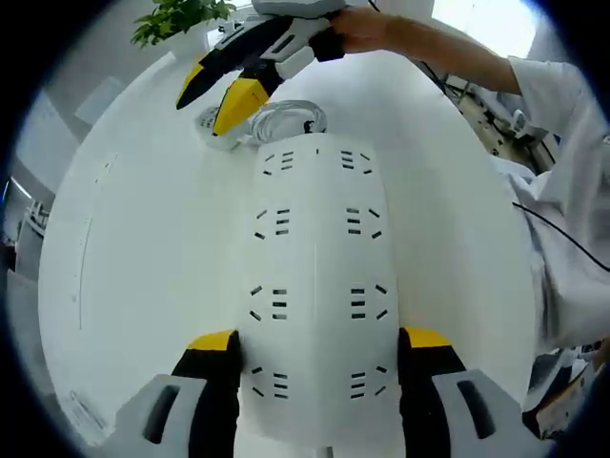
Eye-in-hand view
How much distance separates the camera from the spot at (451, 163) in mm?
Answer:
roughly 164 mm
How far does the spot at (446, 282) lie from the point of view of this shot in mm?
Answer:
roughly 126 mm
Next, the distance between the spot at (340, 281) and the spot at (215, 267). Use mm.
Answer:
roughly 91 mm
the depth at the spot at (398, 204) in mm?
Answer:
roughly 147 mm
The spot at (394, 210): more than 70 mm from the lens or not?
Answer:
yes
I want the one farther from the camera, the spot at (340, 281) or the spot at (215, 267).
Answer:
the spot at (215, 267)
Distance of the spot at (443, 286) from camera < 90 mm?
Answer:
no
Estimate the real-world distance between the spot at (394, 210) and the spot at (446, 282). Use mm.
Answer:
roughly 70 mm
